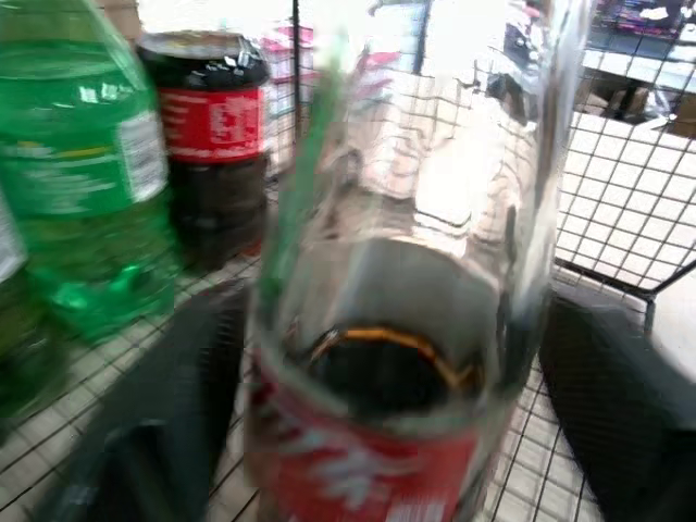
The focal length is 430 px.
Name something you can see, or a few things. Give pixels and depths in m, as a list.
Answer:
- green plastic bottles (77, 185): 0.150 m

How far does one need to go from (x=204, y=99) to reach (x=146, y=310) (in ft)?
0.330

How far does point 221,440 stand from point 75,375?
0.511 feet

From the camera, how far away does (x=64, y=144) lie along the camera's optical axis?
0.470 ft

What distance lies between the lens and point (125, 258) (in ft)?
0.594

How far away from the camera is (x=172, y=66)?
179 mm

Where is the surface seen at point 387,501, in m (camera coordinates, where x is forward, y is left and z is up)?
(0.064, -0.006, -0.036)

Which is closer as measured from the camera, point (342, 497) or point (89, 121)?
point (342, 497)

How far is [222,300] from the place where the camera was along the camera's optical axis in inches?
3.16

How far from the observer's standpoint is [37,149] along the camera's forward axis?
140 millimetres

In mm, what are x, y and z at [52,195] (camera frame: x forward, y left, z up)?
(147, 102, 23)

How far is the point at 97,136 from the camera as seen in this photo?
0.489ft

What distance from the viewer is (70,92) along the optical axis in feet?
0.463

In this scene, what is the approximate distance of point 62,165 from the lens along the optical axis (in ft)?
0.477

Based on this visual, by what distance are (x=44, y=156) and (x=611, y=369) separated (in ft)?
0.553

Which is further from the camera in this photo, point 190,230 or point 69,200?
point 190,230

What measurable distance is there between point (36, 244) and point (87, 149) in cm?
3.9

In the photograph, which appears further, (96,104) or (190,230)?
(190,230)
